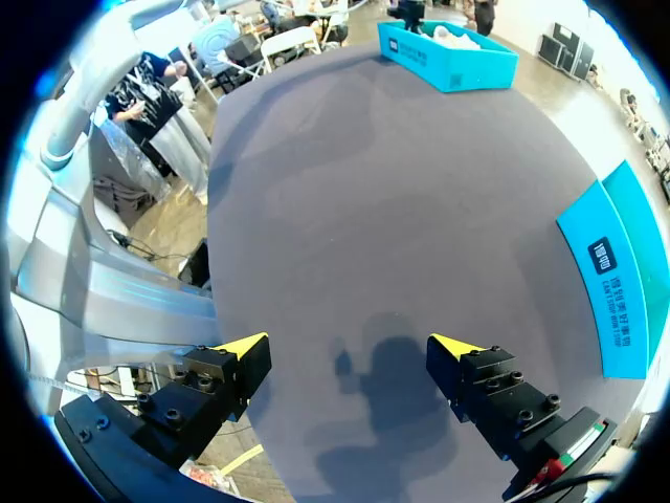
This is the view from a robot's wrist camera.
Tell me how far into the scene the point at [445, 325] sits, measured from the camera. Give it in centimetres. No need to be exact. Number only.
27
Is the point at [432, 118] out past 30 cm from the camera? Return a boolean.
true
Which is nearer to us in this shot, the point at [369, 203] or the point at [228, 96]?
point at [369, 203]
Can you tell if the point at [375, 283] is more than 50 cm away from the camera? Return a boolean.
false
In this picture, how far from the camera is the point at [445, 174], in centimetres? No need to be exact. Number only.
34
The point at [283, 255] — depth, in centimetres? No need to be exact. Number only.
35
